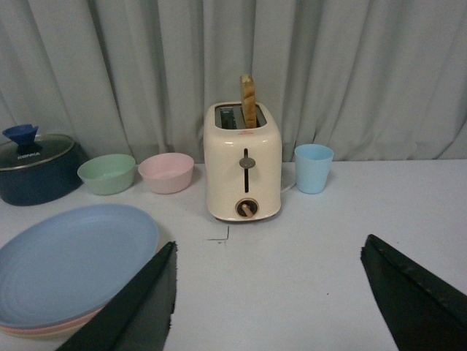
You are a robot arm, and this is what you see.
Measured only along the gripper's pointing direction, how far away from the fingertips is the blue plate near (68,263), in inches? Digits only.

9.4

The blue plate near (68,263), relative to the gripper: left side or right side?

left

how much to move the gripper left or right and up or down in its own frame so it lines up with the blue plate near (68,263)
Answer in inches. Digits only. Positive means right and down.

(-10.2, 10.3)

